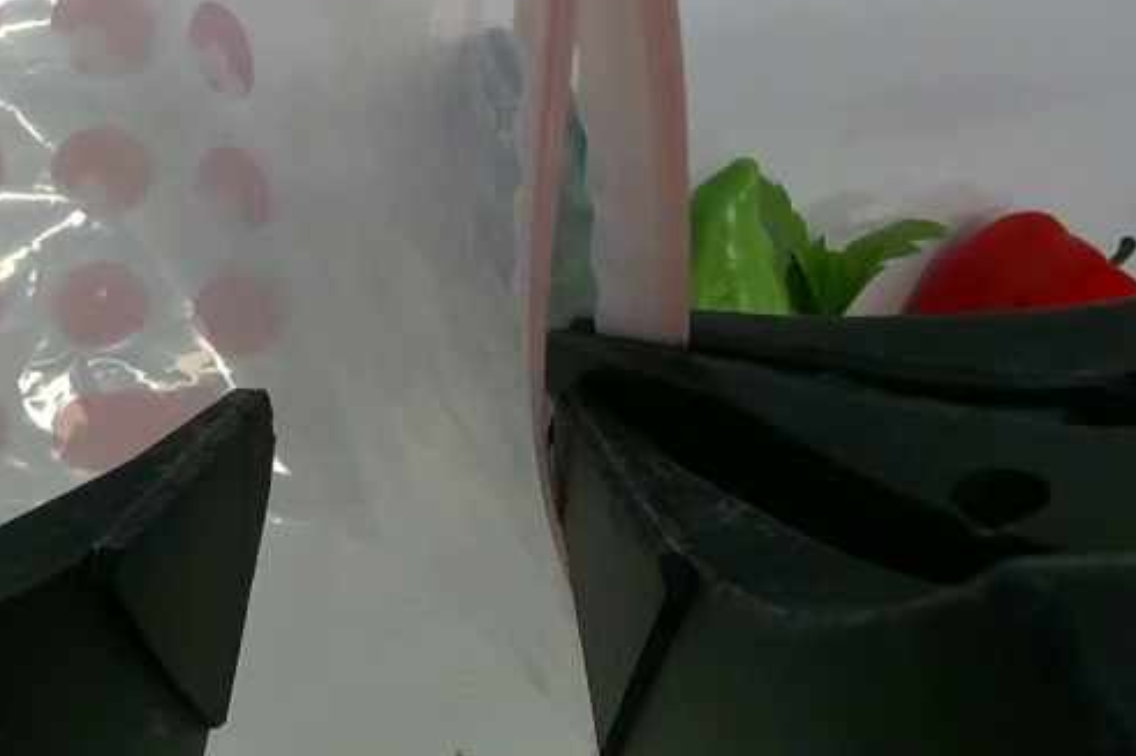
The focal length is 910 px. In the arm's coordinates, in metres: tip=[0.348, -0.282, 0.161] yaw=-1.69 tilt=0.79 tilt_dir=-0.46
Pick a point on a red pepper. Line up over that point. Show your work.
Red pepper: pixel (1023, 262)
Where the gripper would land: (279, 294)
Error right in the picture ≈ 0.269 m
Error up in the picture ≈ 0.003 m
Picture right, in the arm's axes = (cos(yaw), sin(yaw)) = (cos(-1.69), sin(-1.69)) = (-0.119, -0.993)
Picture up, in the arm's axes = (-sin(yaw), cos(yaw)) = (0.993, -0.119)
Move = error right · picture right + error up · picture up = 0.269 · (-0.119, -0.993) + 0.003 · (0.993, -0.119) = (-0.029, -0.267) m
Target = tip + move = (0.348, -0.282) + (-0.029, -0.267) = (0.319, -0.549) m
Distance to move = √((-0.029)² + (-0.267)²) = 0.269 m
Lined up already (within 0.02 m)? 0.269 ≥ 0.02, so no
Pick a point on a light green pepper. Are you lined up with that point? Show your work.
Light green pepper: pixel (734, 255)
Where the gripper would land: (279, 294)
Error right in the picture ≈ 0.139 m
Error up in the picture ≈ 0.011 m
Picture right, in the arm's axes = (cos(yaw), sin(yaw)) = (cos(-1.69), sin(-1.69)) = (-0.119, -0.993)
Picture up, in the arm's axes = (-sin(yaw), cos(yaw)) = (0.993, -0.119)
Move = error right · picture right + error up · picture up = 0.139 · (-0.119, -0.993) + 0.011 · (0.993, -0.119) = (-0.006, -0.139) m
Target = tip + move = (0.348, -0.282) + (-0.006, -0.139) = (0.342, -0.421) m
Distance to move = √((-0.006)² + (-0.139)²) = 0.139 m
Lined up (within 0.02 m)? 0.139 ≥ 0.02, so no
